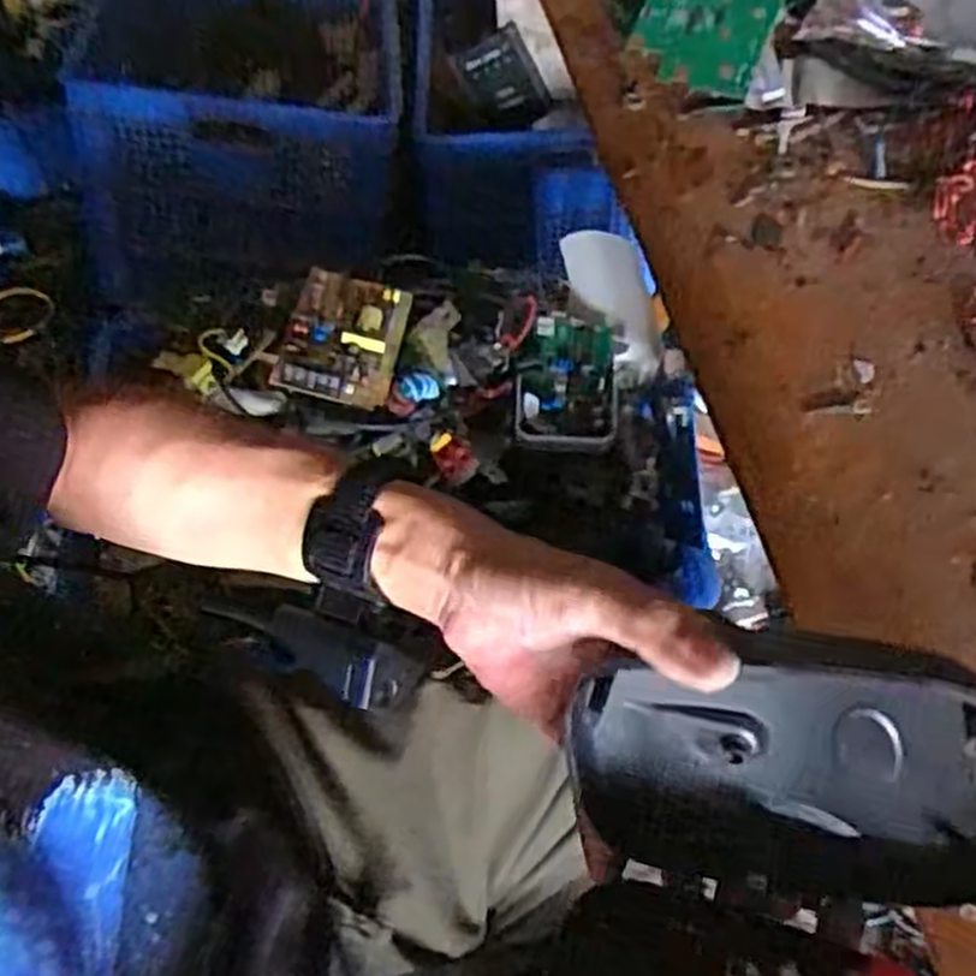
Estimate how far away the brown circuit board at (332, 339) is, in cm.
81.5
